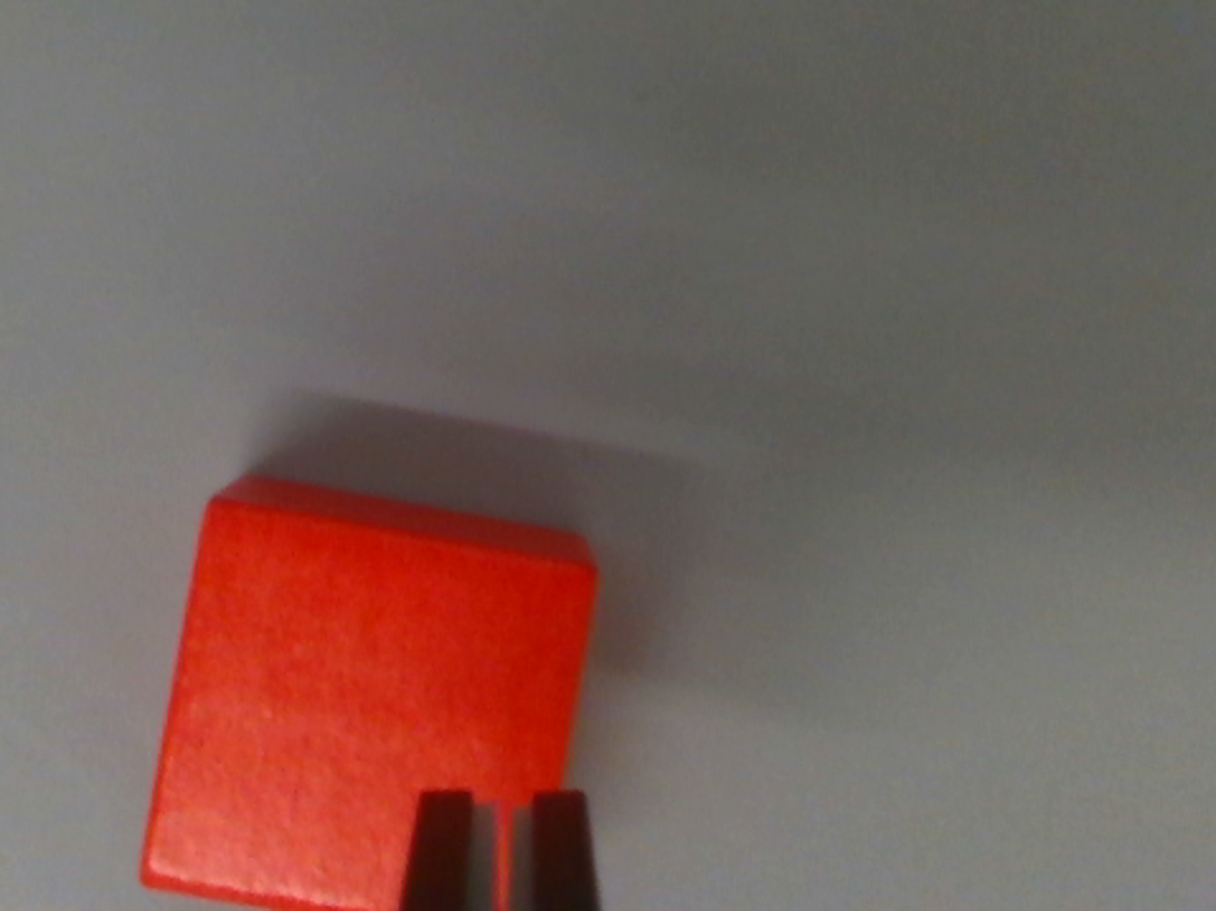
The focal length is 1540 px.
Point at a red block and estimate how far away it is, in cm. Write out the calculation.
Pixel: (382, 650)
Opposite edges: (177, 676), (567, 746)
Span in pixels = √((567 - 177)² + (746 - 676)²) = 396 px
Real span ≈ 4.3 cm
Depth = focal length × real span / span in pixels = 1540 × 4.3 / 396 = 16.7 cm
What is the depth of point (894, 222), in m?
0.19
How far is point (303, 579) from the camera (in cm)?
16.8
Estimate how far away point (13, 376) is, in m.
0.19
